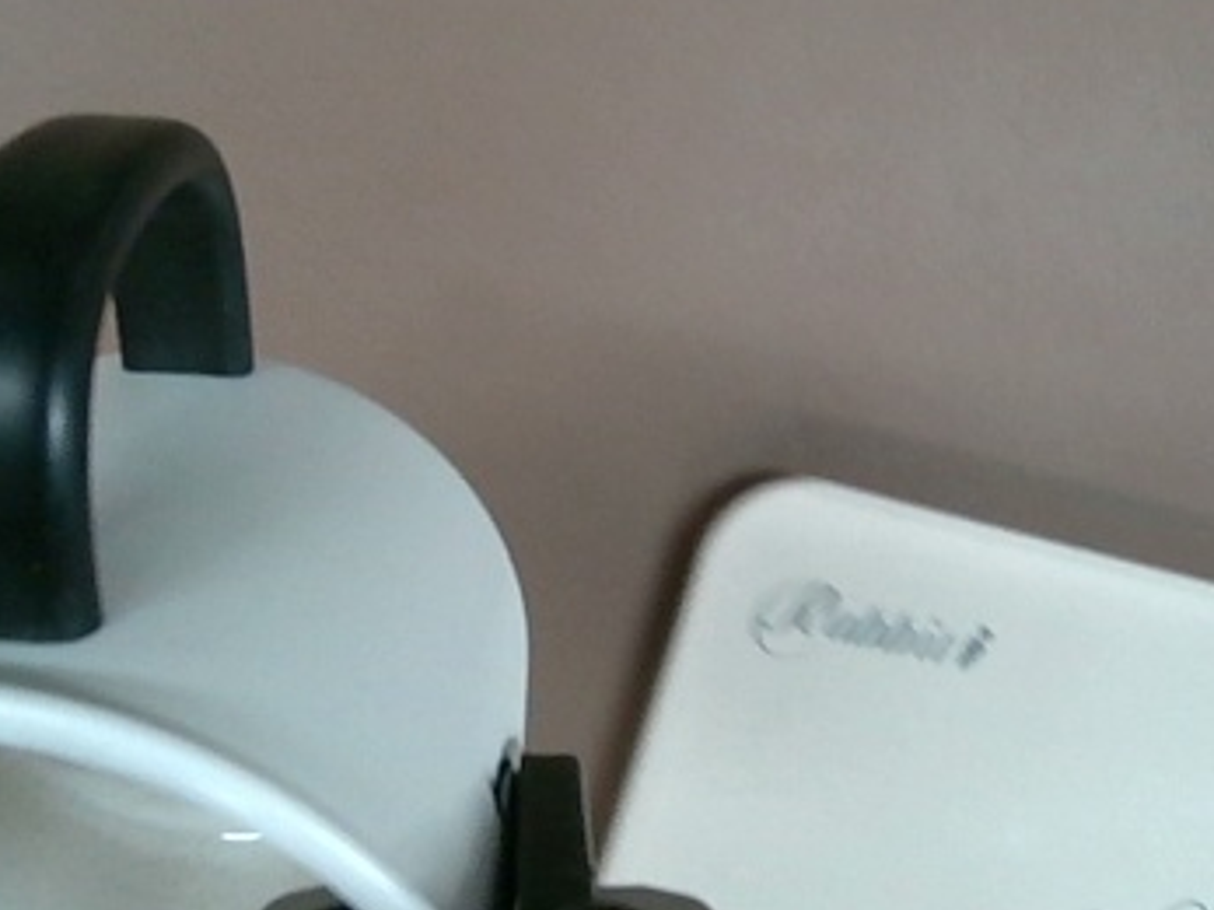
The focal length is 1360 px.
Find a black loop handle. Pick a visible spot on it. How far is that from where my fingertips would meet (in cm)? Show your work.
Where the fingertips would meet: pixel (503, 881), depth ≈ 16.4 cm
Black loop handle: pixel (92, 211), depth ≈ 10.5 cm
Forward = object depth - fingertip depth = 10.5 - 16.4 = -5.9 cm
Right of the fingertips ≈ -2.8 cm
Down from the fingertips ≈ -7.4 cm
Total distance = sqrt(forward^2 + right^2 + down^2) = sqrt((-5.9)^2 + (-2.8)^2 + (-7.4)^2) = 9.9 cm
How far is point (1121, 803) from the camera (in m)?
0.492
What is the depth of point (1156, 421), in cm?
47.4
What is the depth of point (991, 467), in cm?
46.3
